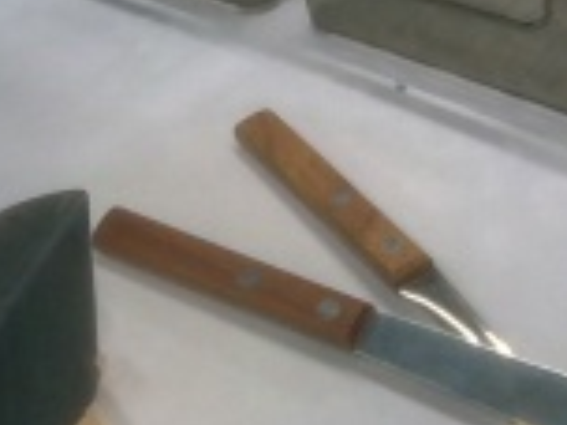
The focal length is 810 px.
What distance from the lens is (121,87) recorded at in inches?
13.30

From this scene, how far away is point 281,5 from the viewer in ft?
1.178

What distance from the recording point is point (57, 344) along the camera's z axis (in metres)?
0.085

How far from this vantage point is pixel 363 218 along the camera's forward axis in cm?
23.7

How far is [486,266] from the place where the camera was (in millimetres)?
230

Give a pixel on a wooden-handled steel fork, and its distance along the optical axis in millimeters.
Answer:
(401,247), 226 millimeters

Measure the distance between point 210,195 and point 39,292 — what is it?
197mm

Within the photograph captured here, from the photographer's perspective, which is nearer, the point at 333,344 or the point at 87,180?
the point at 333,344

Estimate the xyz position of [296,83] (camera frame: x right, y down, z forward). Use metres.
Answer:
(0.005, -0.050, 0.314)

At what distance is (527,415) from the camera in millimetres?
192

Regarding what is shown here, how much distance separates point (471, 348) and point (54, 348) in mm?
140

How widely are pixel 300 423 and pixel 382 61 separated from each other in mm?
157

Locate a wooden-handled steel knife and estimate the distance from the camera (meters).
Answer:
(307, 296), 0.219 meters

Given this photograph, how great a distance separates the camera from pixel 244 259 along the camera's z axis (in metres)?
0.233

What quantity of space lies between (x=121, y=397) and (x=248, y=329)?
0.129 feet

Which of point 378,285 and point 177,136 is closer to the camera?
point 378,285

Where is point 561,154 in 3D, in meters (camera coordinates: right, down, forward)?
(0.088, -0.018, 0.256)

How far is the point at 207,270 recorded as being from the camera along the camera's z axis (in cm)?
23.6

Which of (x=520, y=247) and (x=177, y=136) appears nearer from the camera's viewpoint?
(x=520, y=247)
